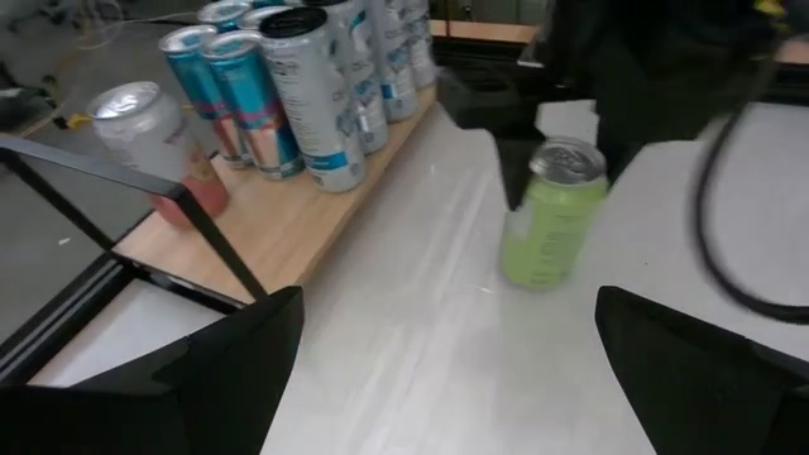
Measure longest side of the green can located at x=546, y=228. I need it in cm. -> Roughly 12.2cm.
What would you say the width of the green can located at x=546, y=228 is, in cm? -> Something like 4.8cm.
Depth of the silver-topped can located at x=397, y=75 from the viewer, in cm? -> 42.7cm or so.
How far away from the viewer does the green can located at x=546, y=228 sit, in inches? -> Looks like 11.3in.
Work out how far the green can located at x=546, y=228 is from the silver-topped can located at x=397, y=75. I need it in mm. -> roughly 239mm
